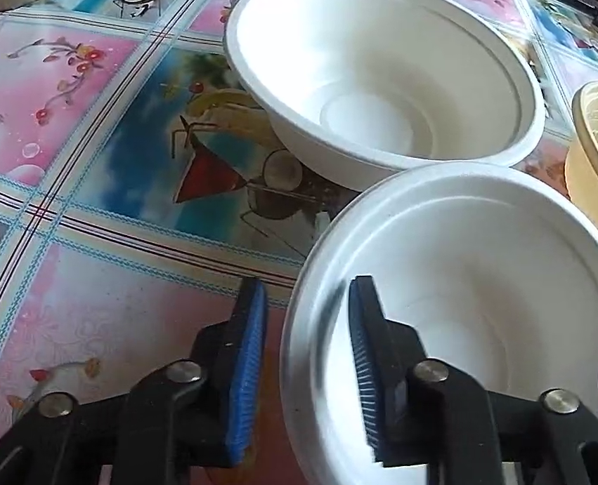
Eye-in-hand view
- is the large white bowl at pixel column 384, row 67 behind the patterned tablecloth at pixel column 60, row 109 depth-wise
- yep
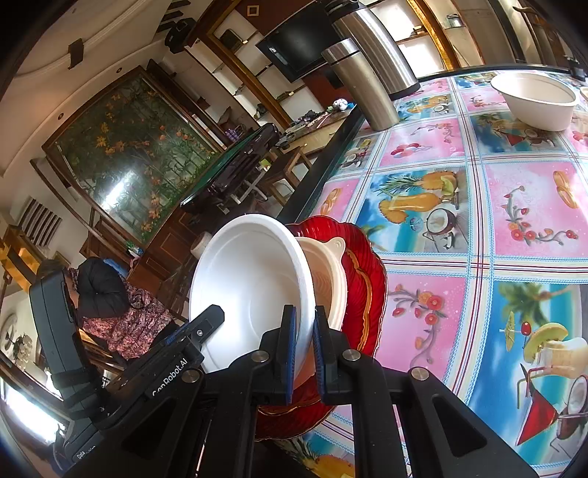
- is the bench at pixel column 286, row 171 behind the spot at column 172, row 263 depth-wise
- nope
